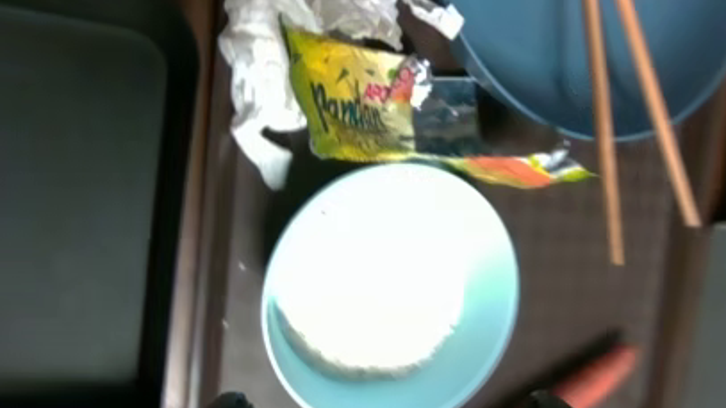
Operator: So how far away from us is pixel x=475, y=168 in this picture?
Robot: 25.3 centimeters
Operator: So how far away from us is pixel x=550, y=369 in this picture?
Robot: 34.1 centimeters
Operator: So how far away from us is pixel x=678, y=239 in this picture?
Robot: 36.3 centimeters
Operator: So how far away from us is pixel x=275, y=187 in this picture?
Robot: 27.2 centimeters
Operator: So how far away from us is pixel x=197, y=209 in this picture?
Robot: 26.3 centimeters
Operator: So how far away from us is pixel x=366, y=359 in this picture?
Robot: 28.3 centimeters
